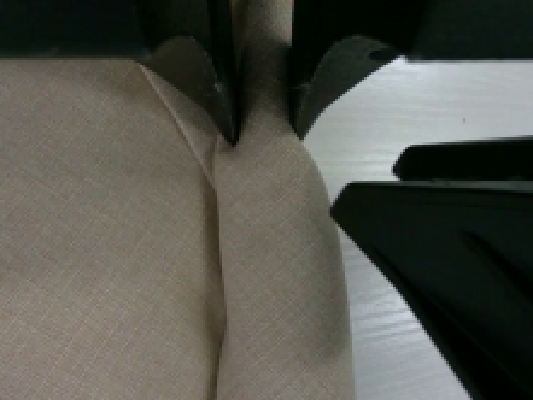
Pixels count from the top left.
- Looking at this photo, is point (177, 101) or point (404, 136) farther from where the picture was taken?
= point (404, 136)
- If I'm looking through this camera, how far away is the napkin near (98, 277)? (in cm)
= 12.4
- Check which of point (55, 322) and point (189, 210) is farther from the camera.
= point (189, 210)
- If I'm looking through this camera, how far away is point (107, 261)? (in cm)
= 12.6
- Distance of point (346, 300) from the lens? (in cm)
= 14.0
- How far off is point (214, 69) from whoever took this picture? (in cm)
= 8.7
